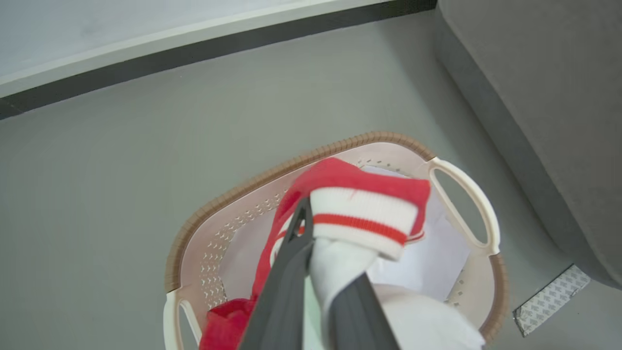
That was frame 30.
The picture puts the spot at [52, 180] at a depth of 360mm.
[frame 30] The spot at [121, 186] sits 370mm from the camera.
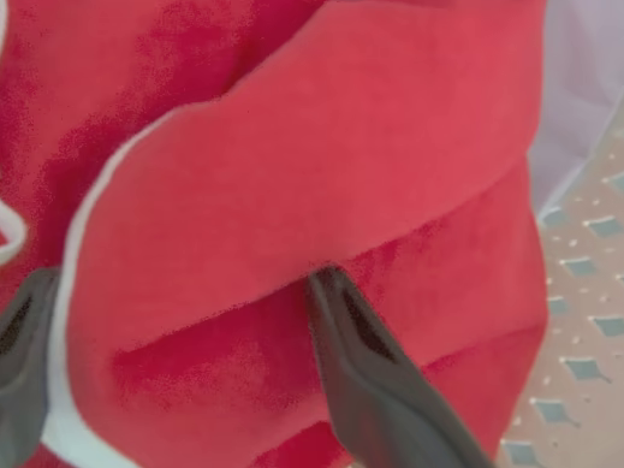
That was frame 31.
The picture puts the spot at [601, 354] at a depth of 144mm.
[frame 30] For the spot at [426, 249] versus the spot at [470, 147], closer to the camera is the spot at [426, 249].
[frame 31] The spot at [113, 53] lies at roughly 126mm from the camera.
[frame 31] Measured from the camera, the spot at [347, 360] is 88mm away.
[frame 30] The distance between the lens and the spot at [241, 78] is 450mm.
